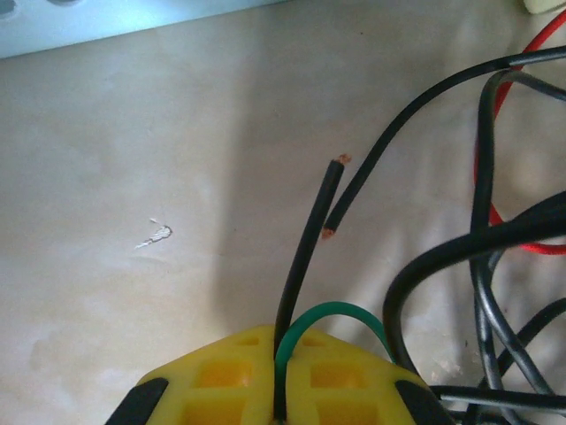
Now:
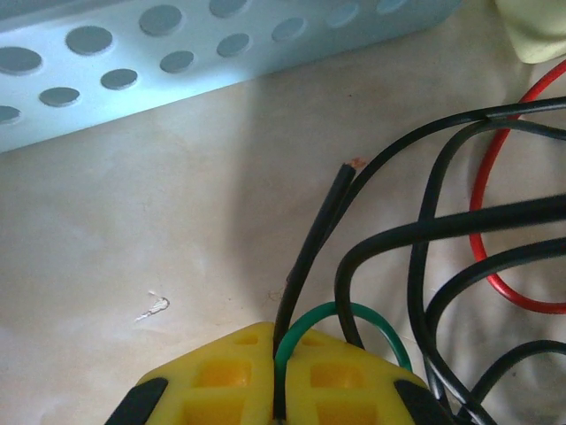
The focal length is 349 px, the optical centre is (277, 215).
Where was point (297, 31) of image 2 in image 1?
out of view
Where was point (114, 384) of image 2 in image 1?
[113, 312]
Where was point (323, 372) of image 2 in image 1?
on the gripper
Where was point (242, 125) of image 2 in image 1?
[251, 54]
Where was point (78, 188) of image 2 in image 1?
[74, 108]
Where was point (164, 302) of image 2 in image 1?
[167, 230]
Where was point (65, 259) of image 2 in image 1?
[59, 182]
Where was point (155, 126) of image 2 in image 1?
[158, 48]
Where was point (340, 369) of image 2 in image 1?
on the gripper
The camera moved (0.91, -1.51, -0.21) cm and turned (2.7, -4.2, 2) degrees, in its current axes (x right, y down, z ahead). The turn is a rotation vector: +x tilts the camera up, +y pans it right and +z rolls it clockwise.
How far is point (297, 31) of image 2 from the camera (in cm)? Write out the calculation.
Same point in image 1: out of view, so can't triangulate
Depth by eye ≈ 8.9 cm
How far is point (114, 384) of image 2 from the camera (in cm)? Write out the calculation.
Same point in image 1: (113, 312)
Lens distortion: small
Without the rotation = (113, 312) rotated by (-2.7, 4.2, -2) degrees = (145, 332)
Shift in y = 332 - 384 = -52 px
Pixels from centre = 332 - 215 = 117 px
Depth = (focal length * move down - pixels from centre * move ahead) / shift = (349 * (-1.51) - 117 * (-0.21)) / (-52) = (-526.99 - (-24.57)) / (-52) = -502.42 / (-52) = 9.7 cm
